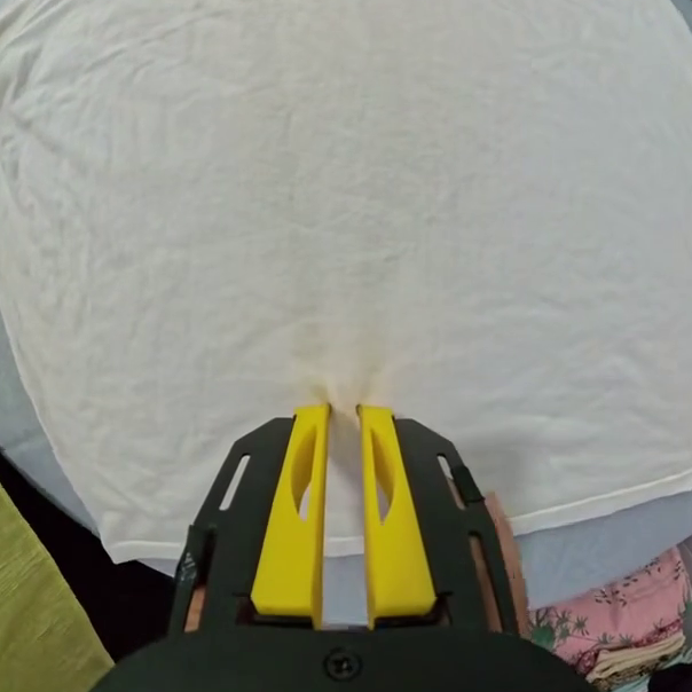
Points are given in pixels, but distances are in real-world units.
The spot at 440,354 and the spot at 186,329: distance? 11.1 centimeters.
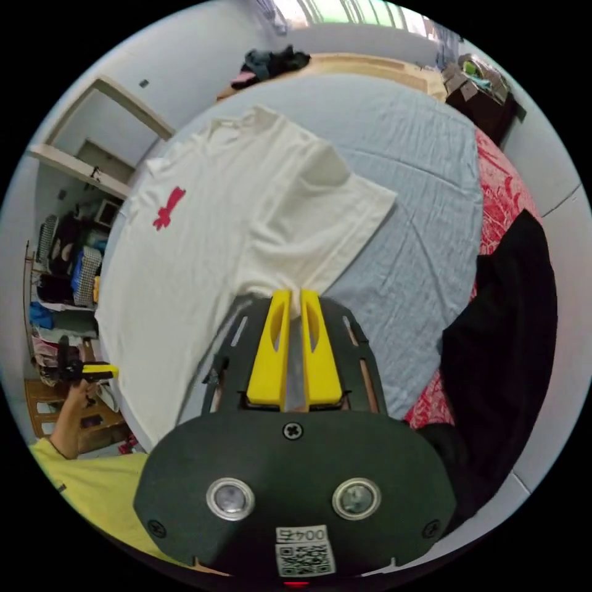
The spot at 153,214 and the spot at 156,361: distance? 32.8 centimeters.
